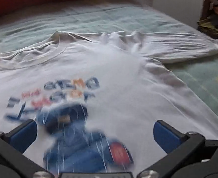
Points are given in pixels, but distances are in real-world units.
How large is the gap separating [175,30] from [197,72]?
218 millimetres

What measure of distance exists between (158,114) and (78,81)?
131 millimetres

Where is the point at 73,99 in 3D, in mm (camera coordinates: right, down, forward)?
(-50, 15, 257)

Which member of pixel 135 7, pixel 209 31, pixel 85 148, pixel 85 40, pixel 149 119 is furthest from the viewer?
pixel 209 31

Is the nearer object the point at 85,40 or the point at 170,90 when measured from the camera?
the point at 170,90

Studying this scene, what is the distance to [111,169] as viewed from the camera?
18.8cm

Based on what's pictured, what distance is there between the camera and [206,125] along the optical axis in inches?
9.98

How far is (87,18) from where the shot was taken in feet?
1.686

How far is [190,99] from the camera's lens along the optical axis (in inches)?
11.37

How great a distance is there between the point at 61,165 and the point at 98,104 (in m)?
0.100

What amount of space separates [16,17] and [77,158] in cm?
49.0

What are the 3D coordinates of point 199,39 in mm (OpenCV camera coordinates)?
(274, -142, 494)

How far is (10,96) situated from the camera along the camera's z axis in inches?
9.66

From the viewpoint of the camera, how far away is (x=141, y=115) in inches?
9.83

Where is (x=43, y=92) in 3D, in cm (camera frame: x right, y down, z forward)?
(-9.7, 0.5, 26.0)

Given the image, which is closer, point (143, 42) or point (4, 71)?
point (4, 71)

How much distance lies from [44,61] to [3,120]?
0.461ft

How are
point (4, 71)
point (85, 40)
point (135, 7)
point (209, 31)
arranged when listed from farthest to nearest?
point (209, 31)
point (135, 7)
point (85, 40)
point (4, 71)

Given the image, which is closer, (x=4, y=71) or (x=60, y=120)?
(x=60, y=120)

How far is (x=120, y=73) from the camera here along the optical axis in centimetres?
31.5

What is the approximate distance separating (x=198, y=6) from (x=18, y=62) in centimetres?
153.7

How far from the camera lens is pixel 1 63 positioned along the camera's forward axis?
305 millimetres

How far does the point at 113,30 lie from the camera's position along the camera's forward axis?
0.468m
